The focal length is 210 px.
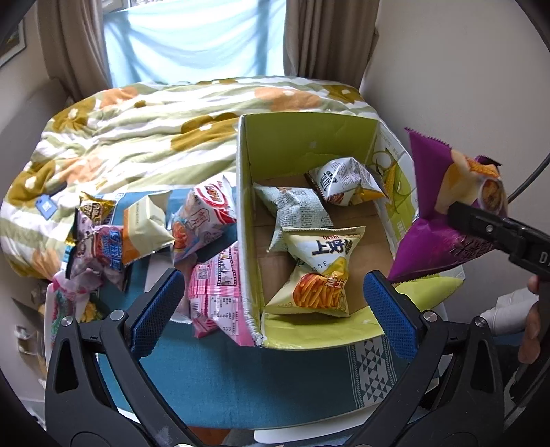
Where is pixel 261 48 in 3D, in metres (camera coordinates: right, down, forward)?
(-0.090, -1.030, 1.058)

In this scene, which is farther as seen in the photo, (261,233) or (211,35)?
(211,35)

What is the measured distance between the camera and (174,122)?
0.73 meters

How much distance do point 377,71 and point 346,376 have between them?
1365 millimetres

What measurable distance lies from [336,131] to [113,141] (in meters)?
0.90

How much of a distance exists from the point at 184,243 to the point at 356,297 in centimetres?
24.1

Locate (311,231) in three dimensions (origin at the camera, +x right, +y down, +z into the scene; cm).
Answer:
(3.9, 2.1, 22.6)

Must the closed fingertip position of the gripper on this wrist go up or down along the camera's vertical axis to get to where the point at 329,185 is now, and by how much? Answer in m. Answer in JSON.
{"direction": "up", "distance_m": 0.070}

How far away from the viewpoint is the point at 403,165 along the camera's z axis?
272 mm

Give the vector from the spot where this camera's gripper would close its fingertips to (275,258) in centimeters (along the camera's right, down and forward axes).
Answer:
(0.0, 3.1, 16.2)

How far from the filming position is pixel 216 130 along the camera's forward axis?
69.9 cm

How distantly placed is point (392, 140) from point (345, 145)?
0.276ft

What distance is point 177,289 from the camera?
9.5cm

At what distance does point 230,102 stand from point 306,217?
2.446 feet

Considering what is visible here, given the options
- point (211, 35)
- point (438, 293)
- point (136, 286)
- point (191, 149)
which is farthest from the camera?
point (211, 35)

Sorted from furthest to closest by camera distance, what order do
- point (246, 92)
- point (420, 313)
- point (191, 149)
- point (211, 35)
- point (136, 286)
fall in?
point (211, 35), point (246, 92), point (191, 149), point (136, 286), point (420, 313)

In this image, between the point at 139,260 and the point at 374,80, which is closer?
the point at 139,260

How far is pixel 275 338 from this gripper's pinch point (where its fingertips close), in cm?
6.8

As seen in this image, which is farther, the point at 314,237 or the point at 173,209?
the point at 173,209

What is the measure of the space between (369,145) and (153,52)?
1406 mm

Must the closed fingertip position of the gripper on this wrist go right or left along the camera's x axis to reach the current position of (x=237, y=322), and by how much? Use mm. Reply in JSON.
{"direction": "left", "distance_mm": 38}

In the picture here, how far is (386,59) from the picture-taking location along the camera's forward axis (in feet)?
2.70

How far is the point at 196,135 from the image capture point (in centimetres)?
68.5

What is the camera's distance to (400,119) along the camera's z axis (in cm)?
84.5

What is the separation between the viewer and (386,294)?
8.3 centimetres

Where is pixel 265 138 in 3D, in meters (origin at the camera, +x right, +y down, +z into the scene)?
(-0.015, -0.111, 0.312)

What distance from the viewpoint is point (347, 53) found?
3.236ft
